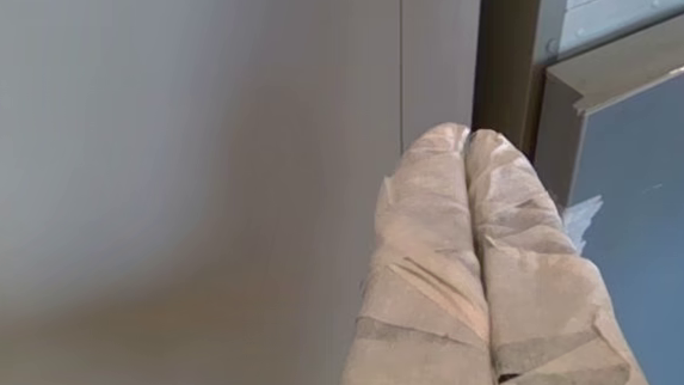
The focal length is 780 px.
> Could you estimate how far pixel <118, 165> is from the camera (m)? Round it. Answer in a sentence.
Pixel <118, 165> appears at a camera distance of 0.48 metres.
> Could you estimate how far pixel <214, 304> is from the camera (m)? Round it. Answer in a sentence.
Pixel <214, 304> appears at a camera distance of 0.60 metres.
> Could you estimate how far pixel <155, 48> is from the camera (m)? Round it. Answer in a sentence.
Pixel <155, 48> appears at a camera distance of 0.44 metres.
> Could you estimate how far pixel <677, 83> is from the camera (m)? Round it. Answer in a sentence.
Pixel <677, 83> appears at a camera distance of 0.59 metres.
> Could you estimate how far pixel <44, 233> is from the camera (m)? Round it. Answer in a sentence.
Pixel <44, 233> appears at a camera distance of 0.48 metres.
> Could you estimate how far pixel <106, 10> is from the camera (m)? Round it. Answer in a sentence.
Pixel <106, 10> appears at a camera distance of 0.41 metres.
